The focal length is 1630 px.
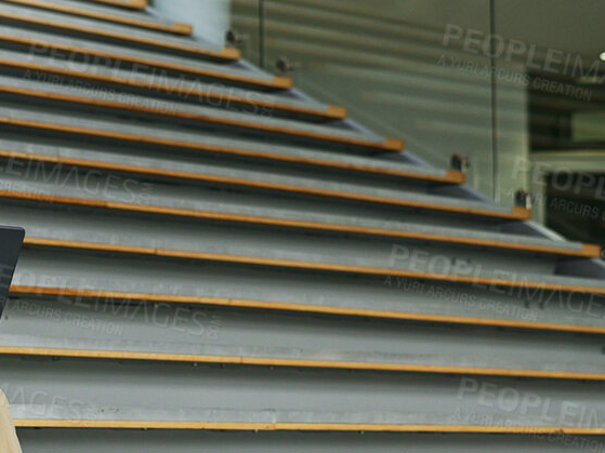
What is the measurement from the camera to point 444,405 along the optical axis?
3916 mm

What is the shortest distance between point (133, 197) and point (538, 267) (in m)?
1.46

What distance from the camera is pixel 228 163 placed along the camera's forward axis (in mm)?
4848

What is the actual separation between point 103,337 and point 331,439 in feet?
1.84

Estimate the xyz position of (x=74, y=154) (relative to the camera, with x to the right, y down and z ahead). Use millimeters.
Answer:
(-606, -194, 4313)

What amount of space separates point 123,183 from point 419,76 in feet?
4.97

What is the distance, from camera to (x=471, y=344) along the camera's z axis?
4286 mm

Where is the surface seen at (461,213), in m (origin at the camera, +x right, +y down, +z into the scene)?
(0.48, -0.04, 5.13)

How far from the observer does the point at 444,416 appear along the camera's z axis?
3.88 metres

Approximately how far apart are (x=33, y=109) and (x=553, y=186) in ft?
5.78

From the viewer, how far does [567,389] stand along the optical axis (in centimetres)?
416

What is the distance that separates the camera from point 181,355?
340 centimetres

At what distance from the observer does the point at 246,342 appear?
3.88m

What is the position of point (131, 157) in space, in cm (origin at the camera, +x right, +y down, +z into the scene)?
(-47, -19, 452)

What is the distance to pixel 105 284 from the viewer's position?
3.61 meters

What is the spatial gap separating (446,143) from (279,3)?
87 cm

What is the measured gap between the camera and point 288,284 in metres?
4.19

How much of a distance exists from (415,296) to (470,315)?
7.3 inches
